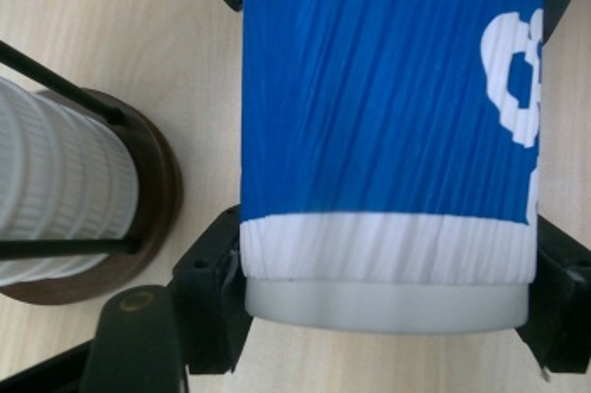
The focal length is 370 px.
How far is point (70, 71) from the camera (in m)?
0.198
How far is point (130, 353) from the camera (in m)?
0.053
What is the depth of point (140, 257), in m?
0.175
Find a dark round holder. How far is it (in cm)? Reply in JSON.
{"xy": [54, 290], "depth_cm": 17.3}
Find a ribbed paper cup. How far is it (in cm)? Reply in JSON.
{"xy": [392, 85], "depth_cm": 5.3}
